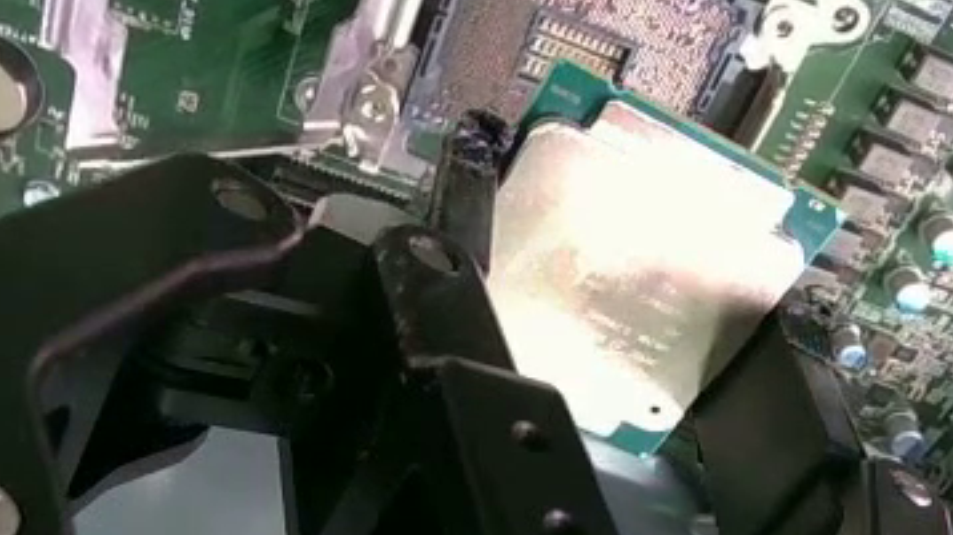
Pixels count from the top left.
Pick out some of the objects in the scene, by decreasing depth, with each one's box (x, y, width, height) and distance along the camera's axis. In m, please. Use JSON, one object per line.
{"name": "silver cylindrical capacitor", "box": [881, 407, 43, 53], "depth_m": 0.265}
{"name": "silver cylindrical capacitor", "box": [828, 325, 42, 48], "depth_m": 0.248}
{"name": "silver cylindrical capacitor", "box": [886, 266, 46, 48], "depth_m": 0.237}

